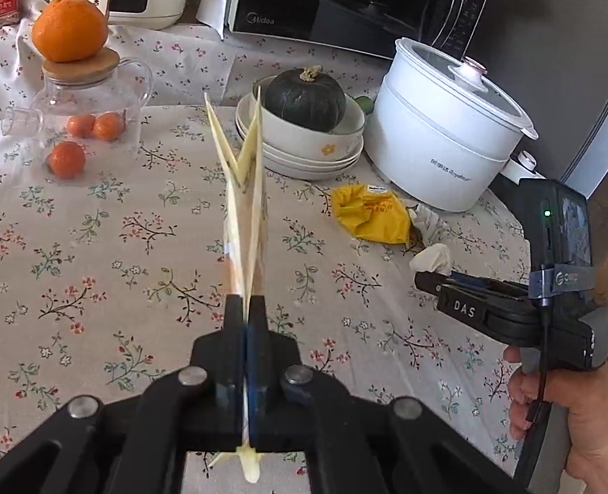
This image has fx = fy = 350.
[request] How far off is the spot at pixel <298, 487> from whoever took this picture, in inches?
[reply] 8.5 inches
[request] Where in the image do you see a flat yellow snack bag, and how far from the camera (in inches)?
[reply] <241, 201>, 5.2 inches
